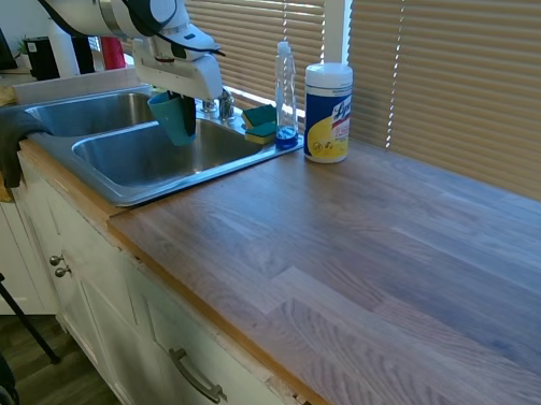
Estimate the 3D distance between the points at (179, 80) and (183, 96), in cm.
3.8
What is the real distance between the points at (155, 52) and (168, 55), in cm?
2.6
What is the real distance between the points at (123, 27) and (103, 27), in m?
0.03
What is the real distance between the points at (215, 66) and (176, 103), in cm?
13.8
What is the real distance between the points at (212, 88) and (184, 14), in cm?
12.7
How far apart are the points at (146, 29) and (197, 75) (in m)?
0.13
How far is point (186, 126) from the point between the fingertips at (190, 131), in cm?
2.2
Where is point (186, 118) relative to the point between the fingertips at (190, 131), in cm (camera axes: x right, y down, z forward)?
0.0, -1.8, -3.6
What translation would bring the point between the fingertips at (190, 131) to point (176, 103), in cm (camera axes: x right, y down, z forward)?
-1.6, -4.5, -4.7
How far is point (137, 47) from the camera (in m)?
0.80
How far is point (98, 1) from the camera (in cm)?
60.2
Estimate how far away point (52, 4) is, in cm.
60.7
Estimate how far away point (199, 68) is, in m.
0.72
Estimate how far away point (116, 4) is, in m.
0.60
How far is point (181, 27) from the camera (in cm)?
71.7
